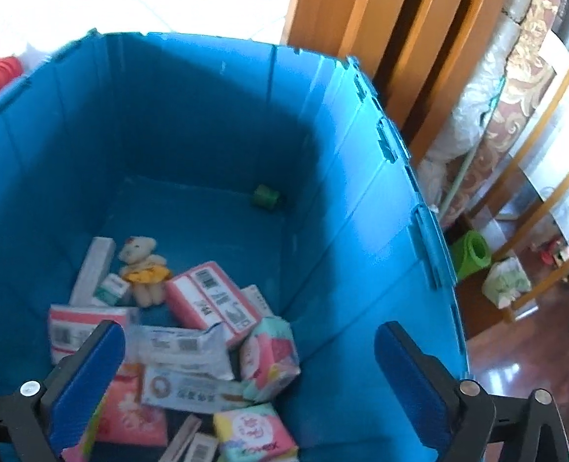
Question: Of the two, the long white box at (91, 267) and the little green roll at (267, 196), which is closest to the camera?
Answer: The long white box is closest.

Question: Seen from the camera, which is farther off, point (249, 103) or point (271, 384)?
Answer: I think point (249, 103).

Question: Find the distance between the long white box at (91, 267) and the little green roll at (267, 196). Round it.
Answer: My estimate is 13 in.

Question: Which is nearer in depth, point (284, 223) or the yellow dress at (145, 265)?
Answer: the yellow dress at (145, 265)

Question: So how far away from us is point (318, 292) in this picture? Round it.
Answer: 13 in or so.

Question: i need the depth for point (373, 190)
Round it.
Answer: I'd say 10 in.

Question: does point (403, 277) sit closer to the lens than point (299, 4) does
(Y/N)
Answer: Y

Question: how far point (249, 103) from the yellow dress at (145, 265)
Round it.
Answer: My estimate is 11 in.

